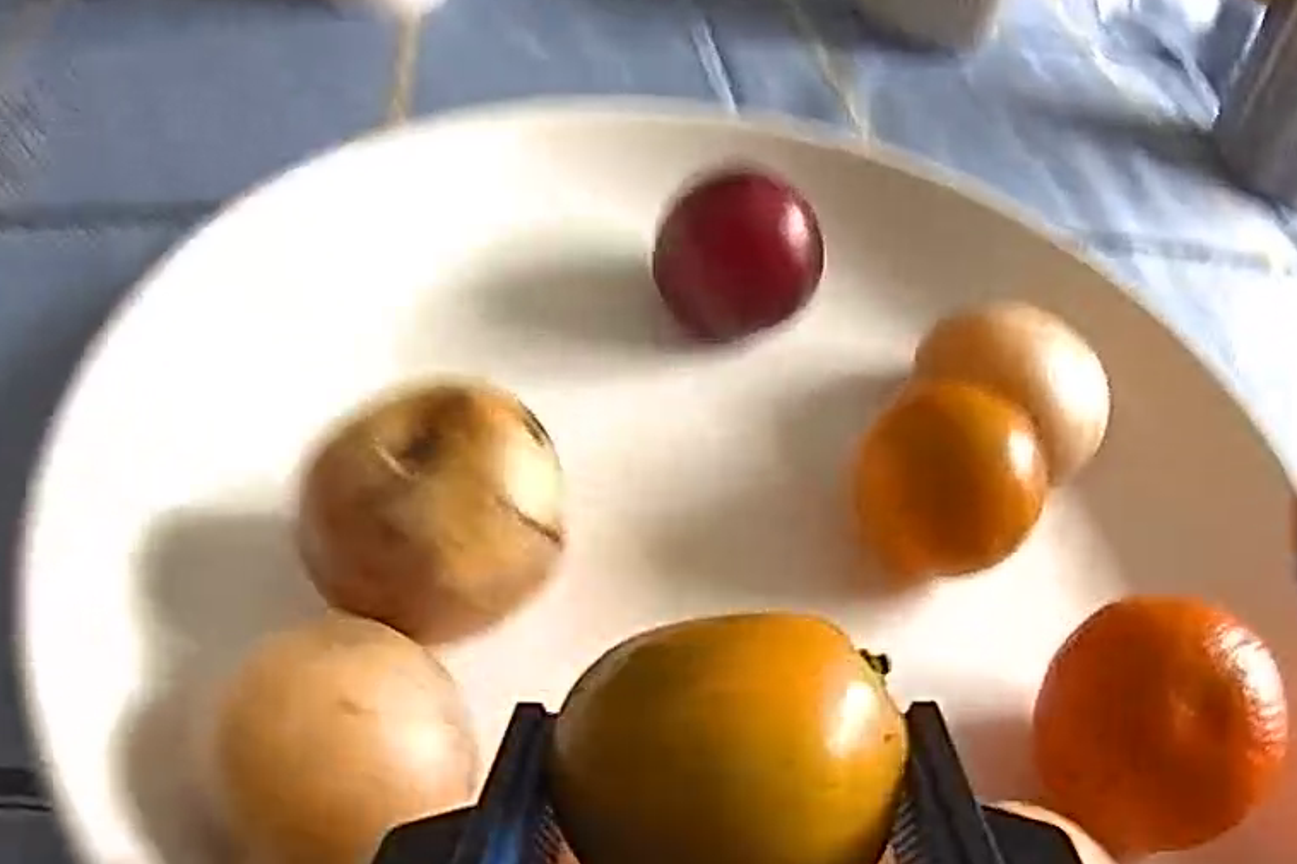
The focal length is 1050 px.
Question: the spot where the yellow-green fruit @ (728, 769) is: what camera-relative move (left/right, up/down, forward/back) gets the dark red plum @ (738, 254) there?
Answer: 3 mm to the left, 76 mm down, 135 mm back

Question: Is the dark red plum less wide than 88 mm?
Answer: yes

